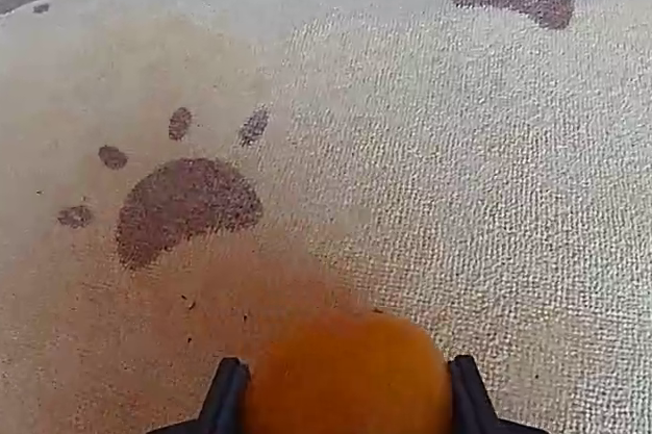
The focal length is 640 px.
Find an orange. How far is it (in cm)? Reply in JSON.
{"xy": [349, 396], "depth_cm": 9.8}
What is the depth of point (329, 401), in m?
0.098
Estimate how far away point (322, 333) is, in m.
0.109
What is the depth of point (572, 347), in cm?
14.3
